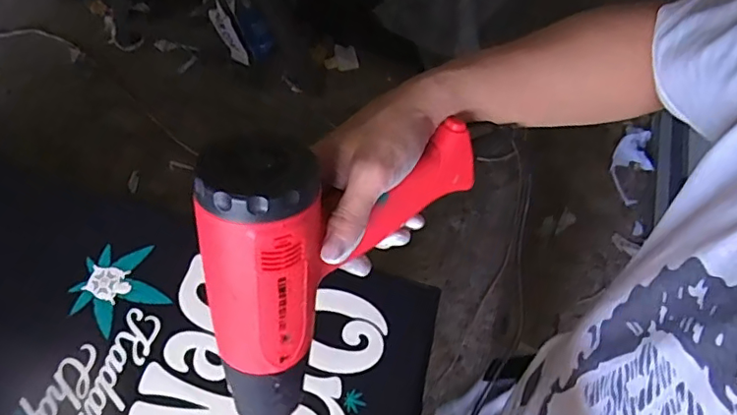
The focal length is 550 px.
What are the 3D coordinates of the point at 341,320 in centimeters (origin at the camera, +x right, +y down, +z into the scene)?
(-2.7, 11.3, 55.3)

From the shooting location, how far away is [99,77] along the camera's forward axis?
164.1 cm

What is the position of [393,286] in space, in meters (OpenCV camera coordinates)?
(0.027, 0.085, 0.597)

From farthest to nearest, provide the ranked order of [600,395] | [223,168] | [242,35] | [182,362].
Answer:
[242,35] → [182,362] → [600,395] → [223,168]

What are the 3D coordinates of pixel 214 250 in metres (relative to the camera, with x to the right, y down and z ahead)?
(-0.089, 0.024, 0.319)

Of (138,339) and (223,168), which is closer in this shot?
(223,168)

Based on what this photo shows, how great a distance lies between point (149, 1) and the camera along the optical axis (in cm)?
162.1

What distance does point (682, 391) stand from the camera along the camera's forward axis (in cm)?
28.2

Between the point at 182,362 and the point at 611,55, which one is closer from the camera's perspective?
the point at 611,55

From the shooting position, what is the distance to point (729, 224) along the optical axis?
26.7 centimetres

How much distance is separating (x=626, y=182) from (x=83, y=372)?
1.588 metres

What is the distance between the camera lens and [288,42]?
1516 millimetres

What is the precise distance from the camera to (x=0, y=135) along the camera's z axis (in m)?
1.653

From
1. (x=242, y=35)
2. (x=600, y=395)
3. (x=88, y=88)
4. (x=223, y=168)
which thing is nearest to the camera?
(x=223, y=168)

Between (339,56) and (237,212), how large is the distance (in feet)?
4.812

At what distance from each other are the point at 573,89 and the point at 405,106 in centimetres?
13.2

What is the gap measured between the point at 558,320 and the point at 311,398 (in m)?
1.068

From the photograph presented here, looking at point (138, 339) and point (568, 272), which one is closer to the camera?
point (138, 339)

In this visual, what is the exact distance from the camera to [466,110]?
1.234ft

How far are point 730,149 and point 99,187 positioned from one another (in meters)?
1.572

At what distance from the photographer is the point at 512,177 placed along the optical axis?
5.087 feet

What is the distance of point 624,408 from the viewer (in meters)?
0.328

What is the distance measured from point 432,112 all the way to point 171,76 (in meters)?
1.403
